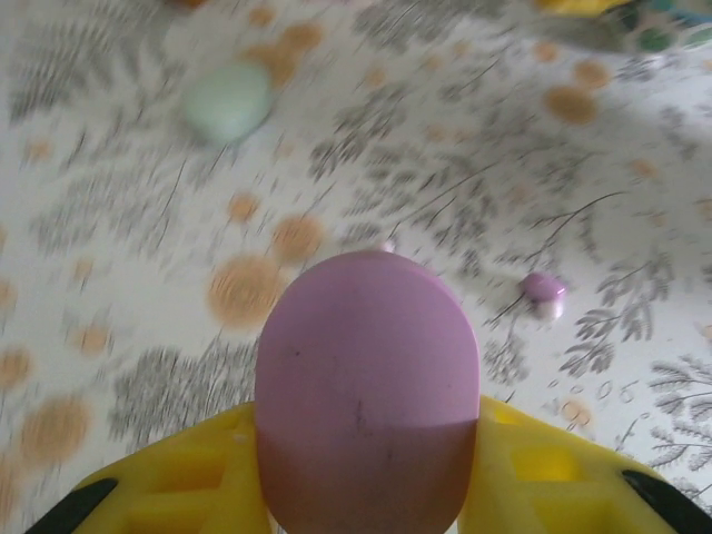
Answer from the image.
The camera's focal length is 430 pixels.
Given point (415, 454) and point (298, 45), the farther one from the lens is point (298, 45).
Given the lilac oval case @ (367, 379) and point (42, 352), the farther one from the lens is point (42, 352).
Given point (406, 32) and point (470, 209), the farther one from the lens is point (406, 32).
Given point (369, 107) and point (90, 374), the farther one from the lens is point (369, 107).
